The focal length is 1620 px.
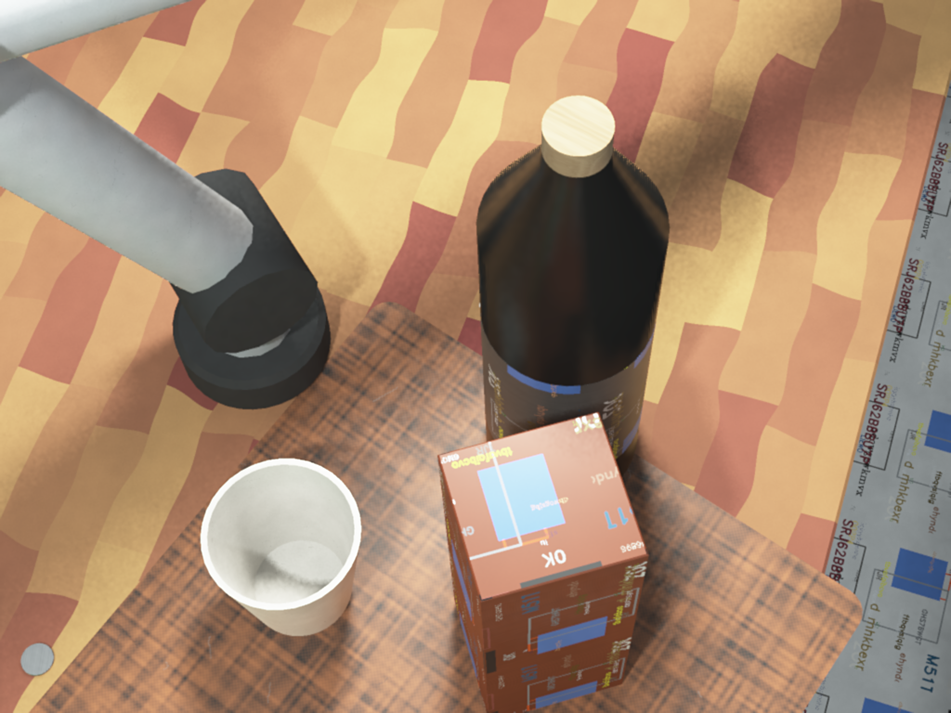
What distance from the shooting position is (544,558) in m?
0.69

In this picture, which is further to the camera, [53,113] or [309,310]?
[309,310]

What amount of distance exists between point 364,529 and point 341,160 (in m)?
0.25

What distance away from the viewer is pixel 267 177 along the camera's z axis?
40.46 inches

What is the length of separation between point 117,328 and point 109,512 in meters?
0.12

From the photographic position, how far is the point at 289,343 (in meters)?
0.93

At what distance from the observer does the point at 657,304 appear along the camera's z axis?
76.8 cm

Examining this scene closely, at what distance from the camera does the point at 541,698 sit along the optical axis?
853mm

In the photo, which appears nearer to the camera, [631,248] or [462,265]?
[631,248]

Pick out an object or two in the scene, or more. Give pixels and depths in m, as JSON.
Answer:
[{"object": "bottle", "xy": [570, 280], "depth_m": 0.706}, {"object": "cup", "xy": [284, 544], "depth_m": 0.911}]

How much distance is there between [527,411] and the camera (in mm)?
823

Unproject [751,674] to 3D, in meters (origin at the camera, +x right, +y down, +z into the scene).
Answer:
(0.150, 0.172, 0.875)

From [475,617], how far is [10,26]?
329mm

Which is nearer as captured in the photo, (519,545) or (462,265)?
(519,545)

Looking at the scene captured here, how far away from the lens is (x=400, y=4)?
1.09 m

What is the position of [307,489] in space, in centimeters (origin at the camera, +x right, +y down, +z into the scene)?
(-9.0, 7.1, 86.4)

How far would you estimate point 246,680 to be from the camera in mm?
881

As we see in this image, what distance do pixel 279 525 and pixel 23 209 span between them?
28.7 cm
